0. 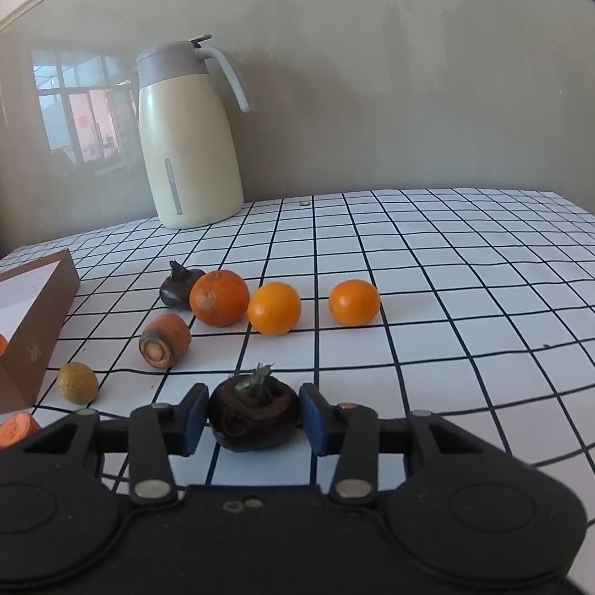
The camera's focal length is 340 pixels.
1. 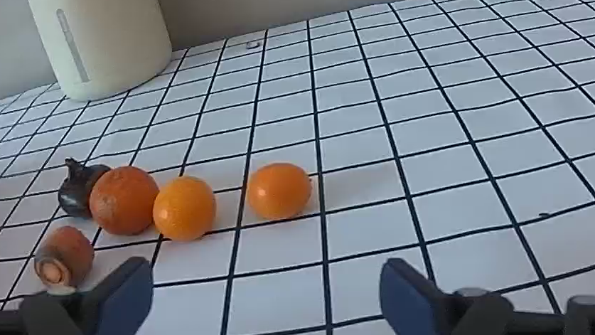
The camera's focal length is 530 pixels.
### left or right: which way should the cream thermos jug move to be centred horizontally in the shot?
Right

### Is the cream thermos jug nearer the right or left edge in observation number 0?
Left

